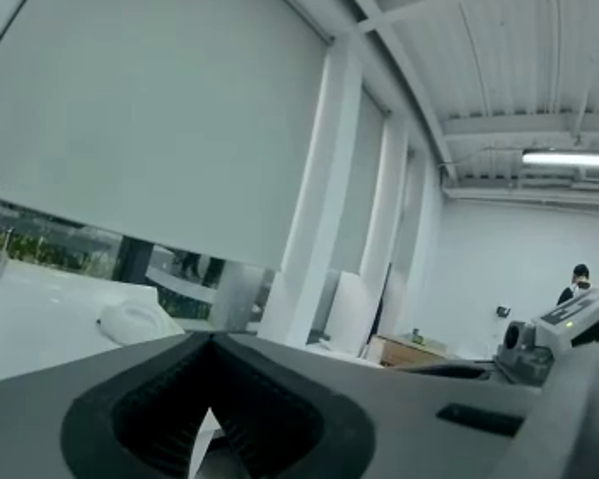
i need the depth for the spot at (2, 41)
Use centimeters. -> ~28.0 cm
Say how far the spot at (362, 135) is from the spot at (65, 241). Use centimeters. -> ~221.1 cm
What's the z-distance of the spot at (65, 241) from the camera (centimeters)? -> ~88.7 cm
